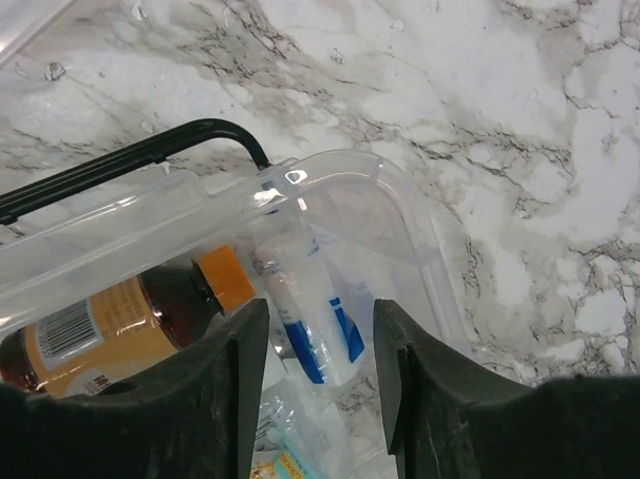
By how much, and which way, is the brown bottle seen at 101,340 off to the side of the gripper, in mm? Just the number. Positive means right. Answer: -88
